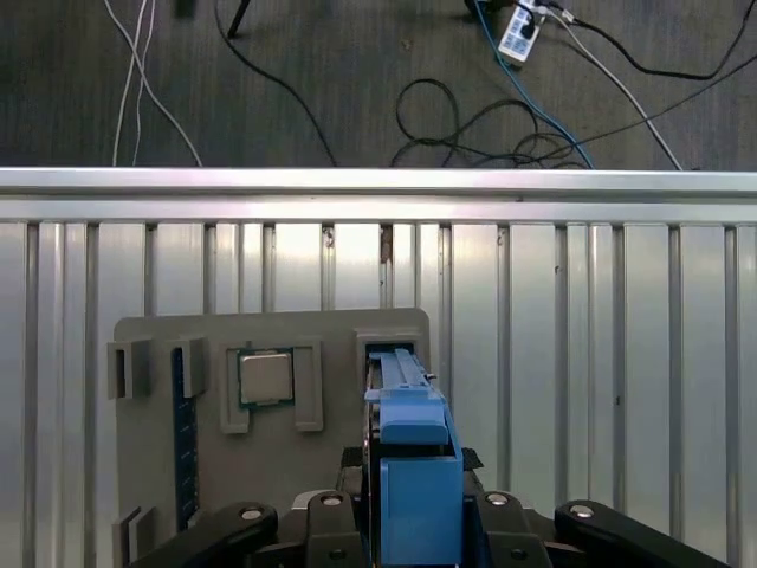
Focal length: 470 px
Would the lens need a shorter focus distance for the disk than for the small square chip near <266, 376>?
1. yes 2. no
1

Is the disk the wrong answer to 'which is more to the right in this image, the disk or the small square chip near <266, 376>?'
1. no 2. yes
1

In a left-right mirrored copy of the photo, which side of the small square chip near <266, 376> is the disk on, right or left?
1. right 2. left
2

